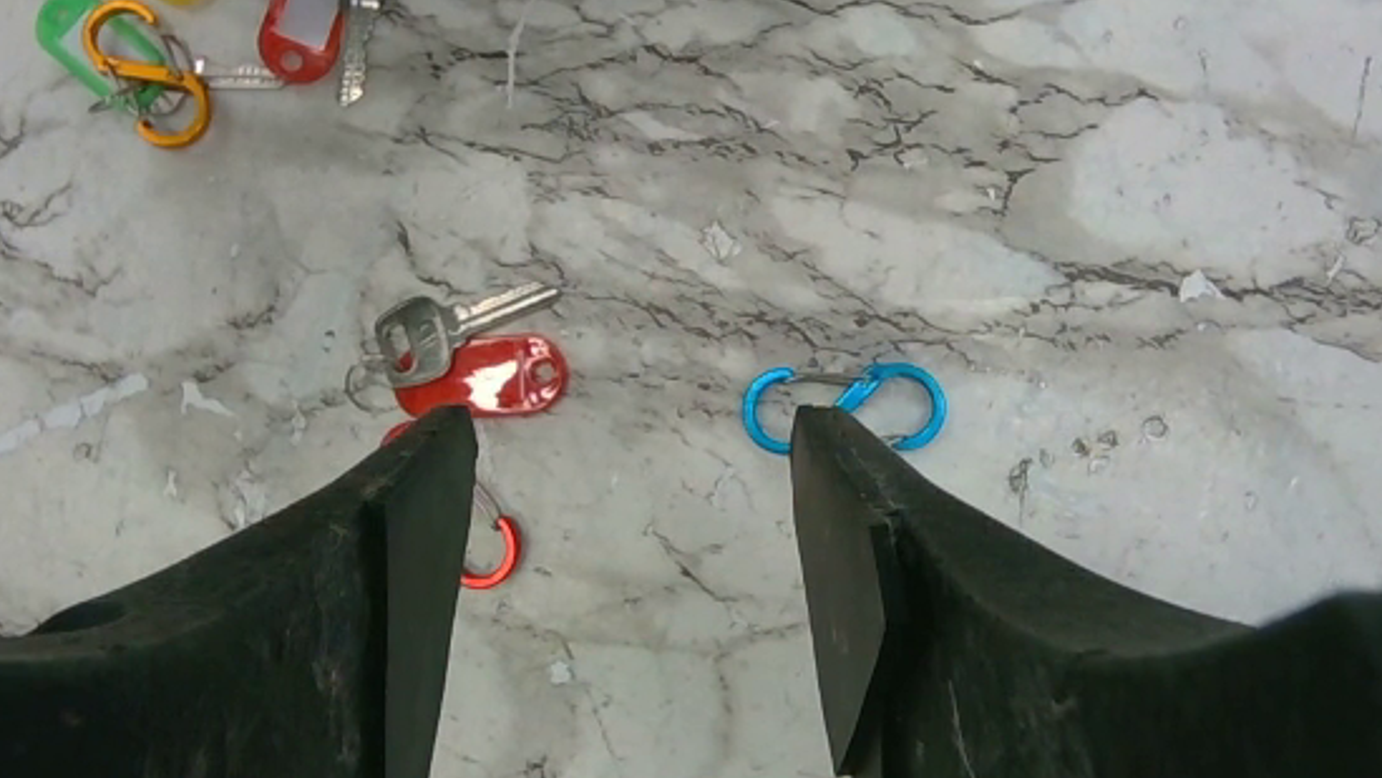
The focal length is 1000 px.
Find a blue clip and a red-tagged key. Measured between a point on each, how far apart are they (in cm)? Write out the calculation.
Blue clip: pixel (864, 383), depth ≈ 25.6 cm
Red-tagged key: pixel (502, 373), depth ≈ 27.2 cm
Offset in the image plane ≈ 9.6 cm
Depth offset = 27.2 − 25.6 = 1.6 cm
Total distance = √(offset in the image plane² + depth offset²) = √(9.6² + 1.6²) = 9.7 cm
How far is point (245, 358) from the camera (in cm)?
28.6
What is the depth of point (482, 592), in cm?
27.0
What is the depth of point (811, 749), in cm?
25.4
